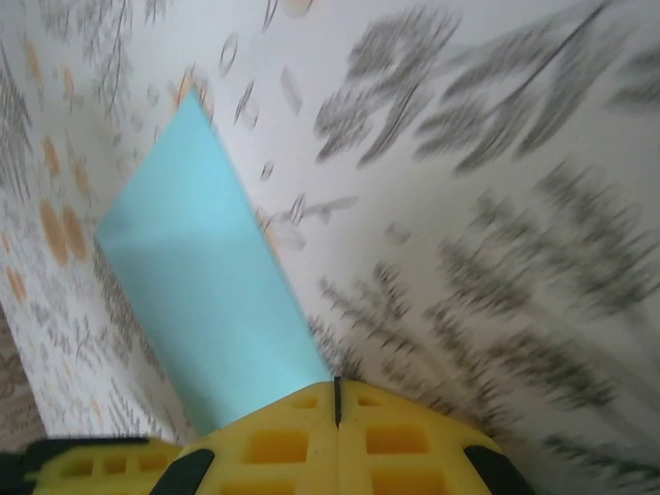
estimated depth of the paper at (201,278): 12.7 centimeters
deeper of point (293,466) and point (81,471): Point (81,471)
farther target (point (224,182), the table at (464,206)): Point (224,182)
